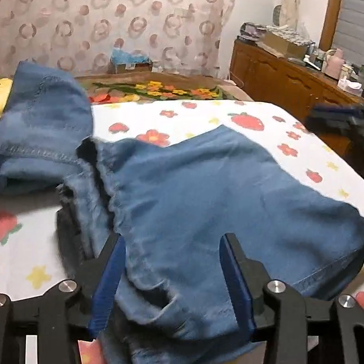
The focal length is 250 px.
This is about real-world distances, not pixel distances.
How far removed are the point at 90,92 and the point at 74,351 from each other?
3.662ft

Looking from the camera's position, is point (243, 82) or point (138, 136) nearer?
point (138, 136)

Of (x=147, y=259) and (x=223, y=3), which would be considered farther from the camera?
(x=223, y=3)

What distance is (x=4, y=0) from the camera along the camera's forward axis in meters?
1.00

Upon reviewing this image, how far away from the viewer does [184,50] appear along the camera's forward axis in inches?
70.26

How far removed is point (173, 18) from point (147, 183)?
73.63 inches

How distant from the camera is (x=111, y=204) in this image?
169 millimetres

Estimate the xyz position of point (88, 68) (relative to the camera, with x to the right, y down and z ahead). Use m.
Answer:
(-0.708, -0.866, 1.627)

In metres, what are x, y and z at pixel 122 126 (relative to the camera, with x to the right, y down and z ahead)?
(-0.092, -0.086, 0.366)

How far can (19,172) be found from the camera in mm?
199

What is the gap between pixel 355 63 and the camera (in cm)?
123.8

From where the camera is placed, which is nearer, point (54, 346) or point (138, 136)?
point (54, 346)

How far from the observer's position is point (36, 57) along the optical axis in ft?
4.61

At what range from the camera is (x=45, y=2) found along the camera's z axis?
1171 mm

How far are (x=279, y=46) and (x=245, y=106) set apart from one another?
1.39 m

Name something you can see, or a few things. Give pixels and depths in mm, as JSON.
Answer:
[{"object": "flowered bed sheet", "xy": [258, 119], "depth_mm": 459}, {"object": "wooden dresser", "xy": [290, 79], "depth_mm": 1424}]

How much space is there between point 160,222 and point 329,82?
4.868 feet

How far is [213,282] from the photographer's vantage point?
0.16m
